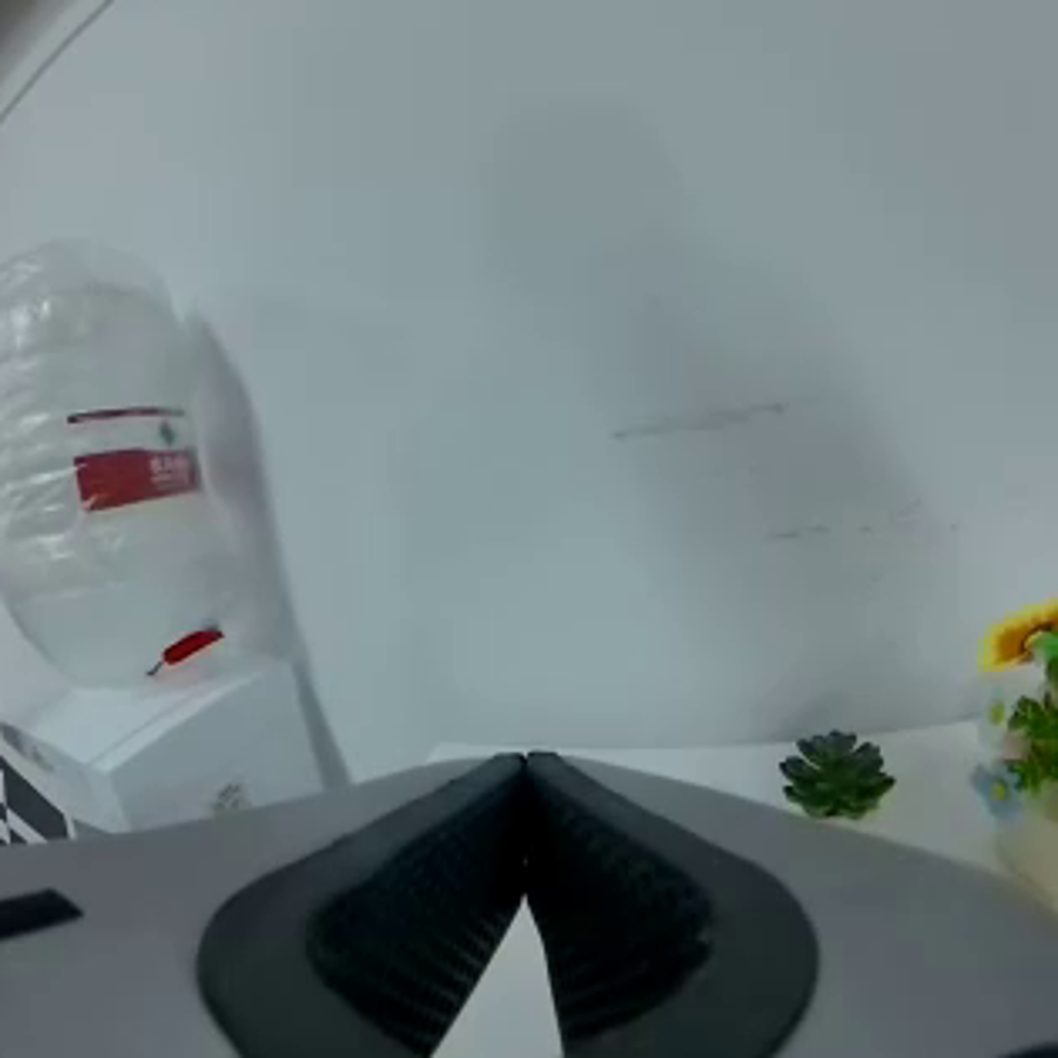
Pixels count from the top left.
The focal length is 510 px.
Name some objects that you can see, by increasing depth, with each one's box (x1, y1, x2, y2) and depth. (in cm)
green succulent plant: [779, 732, 893, 820]; 27.8 cm
white box: [3, 658, 322, 830]; 43.7 cm

